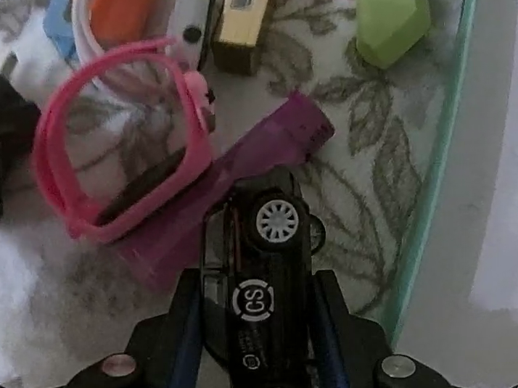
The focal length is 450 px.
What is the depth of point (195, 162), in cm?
13.4
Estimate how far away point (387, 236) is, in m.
0.14
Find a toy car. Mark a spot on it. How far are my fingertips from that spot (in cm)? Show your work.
Where the fingertips would meet: pixel (256, 288), depth ≈ 12.9 cm
Toy car: pixel (262, 238), depth ≈ 9.7 cm
Ahead = object depth − fingertip depth = 9.7 − 12.9 = -3.2 cm
Right of the fingertips ≈ 0.1 cm
Down from the fingertips ≈ -2.1 cm
Straight-line distance = √(ahead² + right² + down²) = √((-3.2)² + 0.1² + (-2.1)²) = 3.8 cm
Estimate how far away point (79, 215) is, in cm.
13.3
